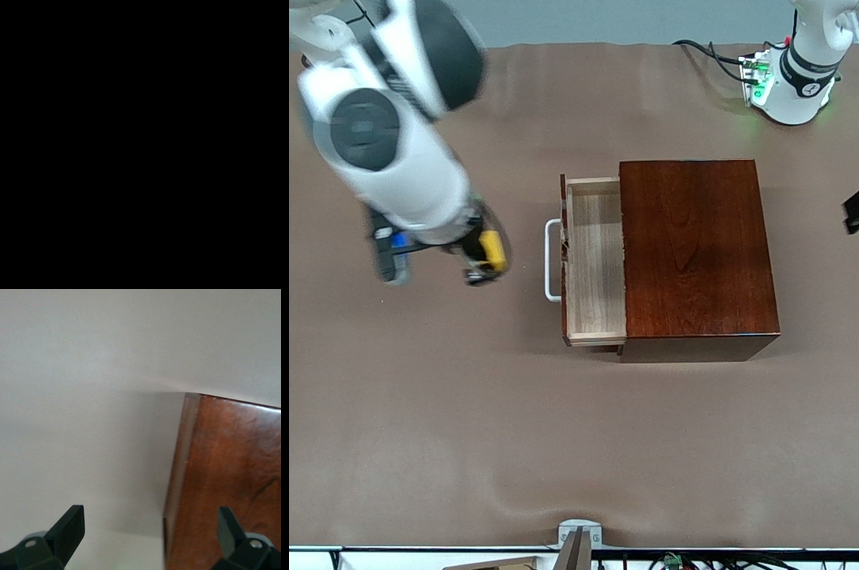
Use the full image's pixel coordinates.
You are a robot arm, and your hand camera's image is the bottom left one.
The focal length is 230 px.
From the fingertips, the distance to the wooden box located at (251, 489) comes to 11 in.
